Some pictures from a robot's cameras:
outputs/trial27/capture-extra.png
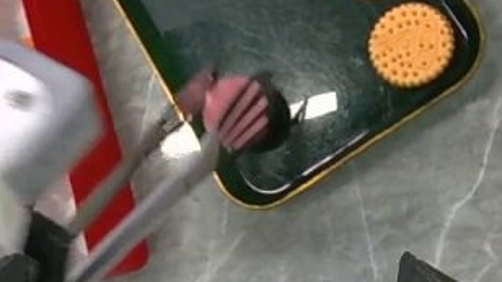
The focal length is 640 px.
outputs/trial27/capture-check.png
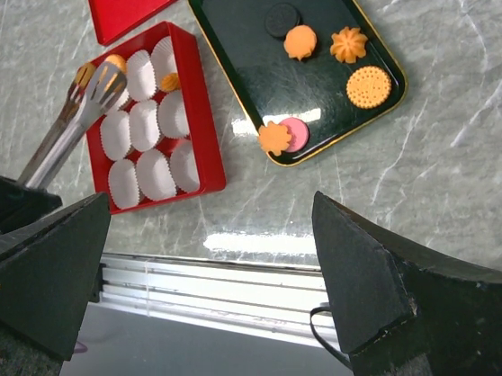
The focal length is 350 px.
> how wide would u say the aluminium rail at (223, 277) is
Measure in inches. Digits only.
3.8
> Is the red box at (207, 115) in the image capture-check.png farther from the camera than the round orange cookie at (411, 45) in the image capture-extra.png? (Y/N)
Y
